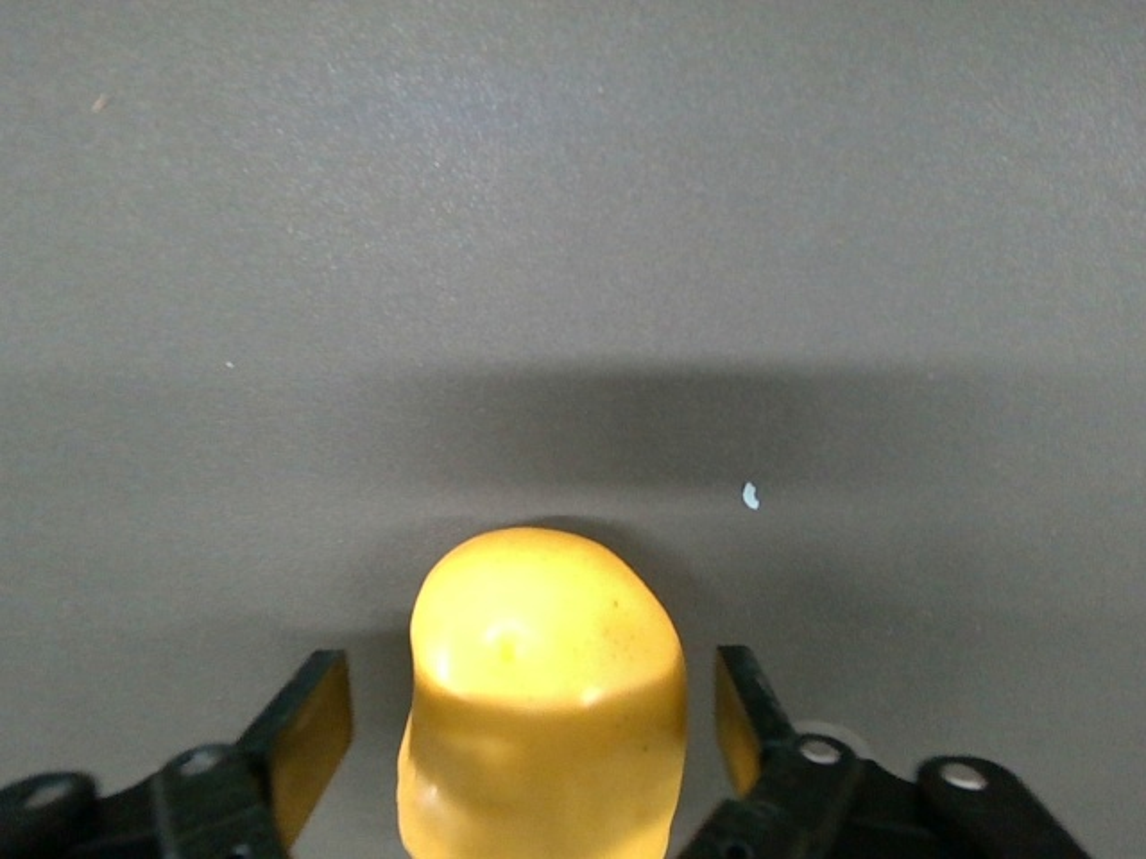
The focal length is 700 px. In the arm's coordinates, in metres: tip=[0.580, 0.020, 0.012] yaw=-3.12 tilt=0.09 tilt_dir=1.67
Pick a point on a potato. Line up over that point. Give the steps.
Potato: at (547, 707)
Spot straight below the gripper: (535, 699)
Gap right in the image ≈ 0.004 m
Gap up in the image ≈ 0.018 m
Image right, in the arm's axes = (cos(yaw), sin(yaw)) = (cos(-3.12), sin(-3.12)) = (-1.000, -0.022)
Image up, in the arm's axes = (-sin(yaw), cos(yaw)) = (0.022, -1.000)
Move = gap right × image right + gap up × image up = 0.004 × (-1.000, -0.022) + 0.018 × (0.022, -1.000) = (-0.004, -0.018) m
Target = tip + move = (0.580, 0.020) + (-0.004, -0.018) = (0.576, 0.002) m
Distance to move = √((-0.004)² + (-0.018)²) = 0.018 m
Lined up before moving (within 0.02 m)? 0.018 < 0.02, so yes
